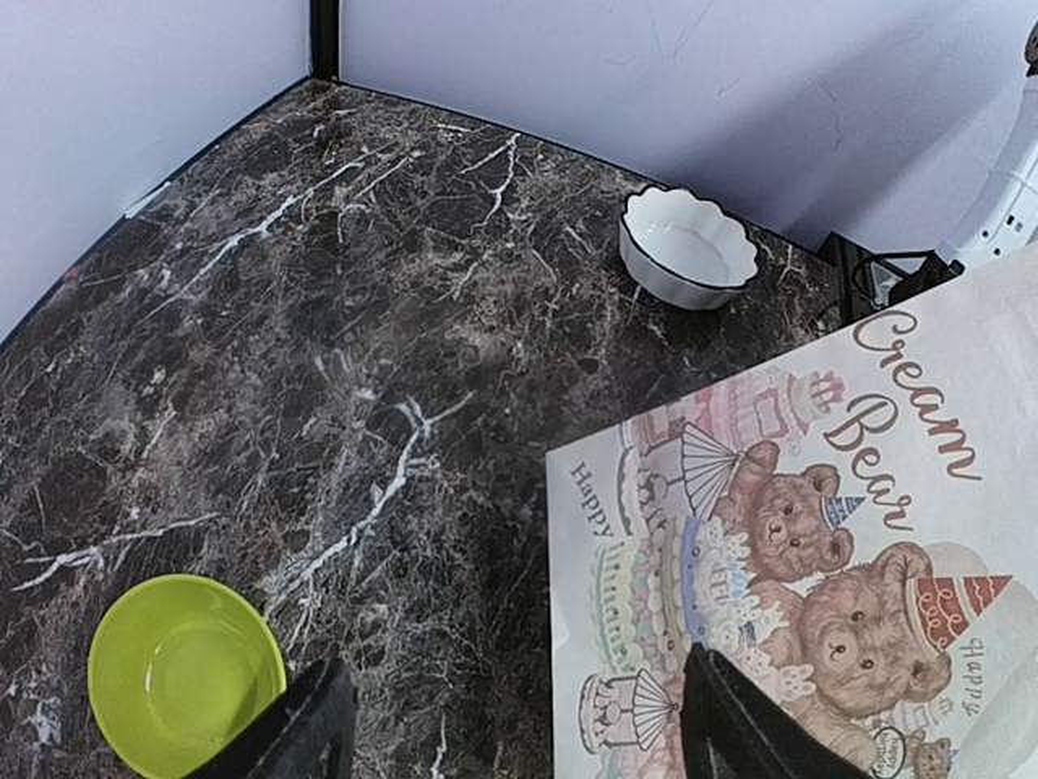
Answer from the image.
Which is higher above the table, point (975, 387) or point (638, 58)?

Point (975, 387).

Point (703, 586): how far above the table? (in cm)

13.5 cm.

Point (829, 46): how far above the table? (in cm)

21.5 cm.

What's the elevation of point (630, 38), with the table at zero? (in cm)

12.9 cm.

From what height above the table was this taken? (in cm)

33.3 cm.

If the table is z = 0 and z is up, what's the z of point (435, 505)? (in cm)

0.0 cm.

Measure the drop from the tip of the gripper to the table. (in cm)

22.7 cm.

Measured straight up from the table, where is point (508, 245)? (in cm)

0.0 cm.

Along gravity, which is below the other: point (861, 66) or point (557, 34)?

Point (557, 34).

